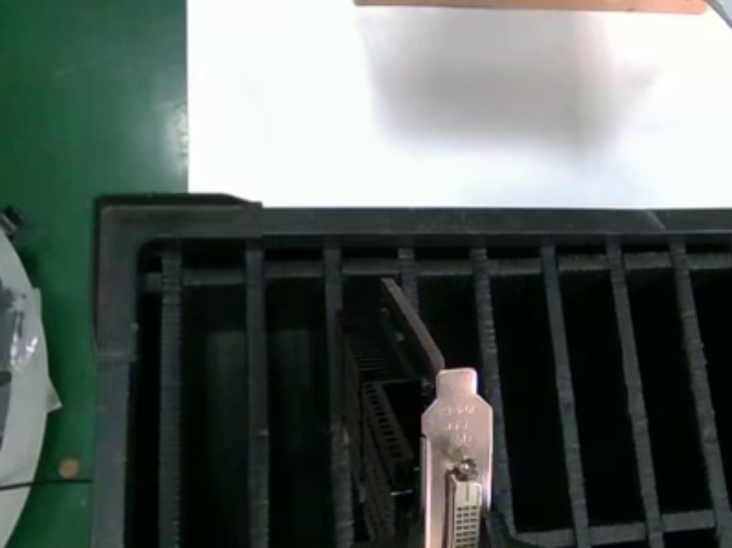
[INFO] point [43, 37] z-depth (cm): 124.5
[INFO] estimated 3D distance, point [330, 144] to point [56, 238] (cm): 78.4
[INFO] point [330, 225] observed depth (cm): 35.6
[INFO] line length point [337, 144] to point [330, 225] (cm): 18.2
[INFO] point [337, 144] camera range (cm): 52.4
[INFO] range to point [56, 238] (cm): 115.9
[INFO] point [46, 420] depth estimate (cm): 106.0
